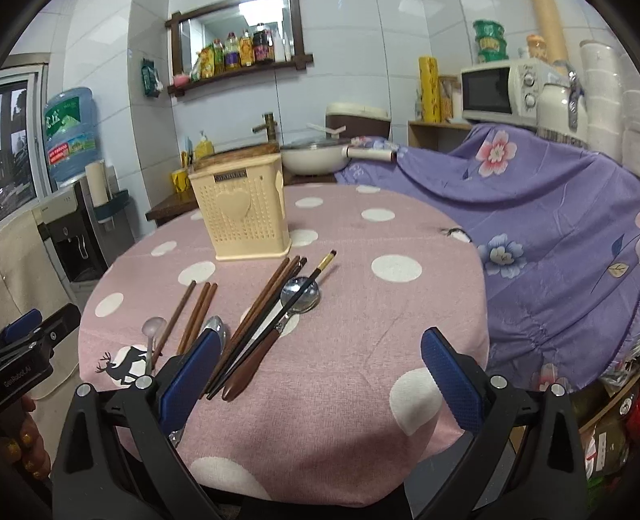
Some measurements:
- What's the camera depth reading for the surface at (312, 120)?
(A) 67.9 inches (B) 44.9 inches
- B
- Tell me the distance from the viewpoint to the surface at (268, 364).
(A) 23.0 inches (B) 14.1 inches (C) 8.7 inches (D) 37.4 inches
- C
- Depth estimate for the surface at (325, 383), please.
(A) 21.3 inches (B) 12.9 inches (C) 7.8 inches (D) 35.3 inches
- C
- How far is the surface at (230, 413) from me, looking through this camera?
(A) 6.8 inches (B) 10.5 inches
- A
- Where along the depth axis is the surface at (362, 432), counting from the camera?
(A) 6.0 inches (B) 22.2 inches (C) 11.6 inches
- A
- What's the depth of the surface at (346, 341) in this frame?
(A) 22.6 inches (B) 9.4 inches (C) 14.5 inches
- B
- How far does the camera sit from the surface at (373, 333)?
(A) 9.5 inches (B) 6.6 inches
- A
